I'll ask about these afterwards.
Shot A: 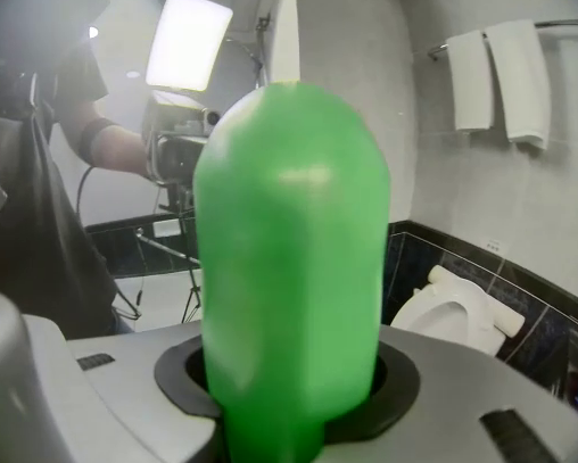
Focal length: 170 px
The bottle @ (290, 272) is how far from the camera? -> approximately 3.9 centimetres
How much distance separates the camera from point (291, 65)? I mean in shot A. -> approximately 43.5 centimetres
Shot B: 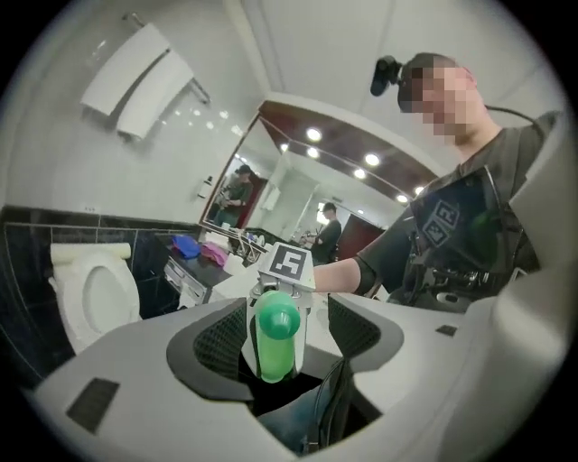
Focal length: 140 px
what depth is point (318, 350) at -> approximately 51.6 centimetres
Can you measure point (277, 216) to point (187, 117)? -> approximately 207.7 centimetres
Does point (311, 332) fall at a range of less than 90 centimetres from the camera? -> yes
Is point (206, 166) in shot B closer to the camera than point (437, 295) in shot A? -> no
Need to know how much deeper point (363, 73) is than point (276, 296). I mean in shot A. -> approximately 41.1 centimetres
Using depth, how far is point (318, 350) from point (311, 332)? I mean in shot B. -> approximately 10.4 centimetres
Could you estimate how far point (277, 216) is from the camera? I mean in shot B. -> approximately 252.8 centimetres
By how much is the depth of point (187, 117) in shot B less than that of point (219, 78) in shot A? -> 20.0 centimetres
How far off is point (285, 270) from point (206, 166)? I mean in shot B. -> approximately 95.7 centimetres
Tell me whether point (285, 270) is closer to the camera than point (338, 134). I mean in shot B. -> yes
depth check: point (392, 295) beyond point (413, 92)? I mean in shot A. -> yes
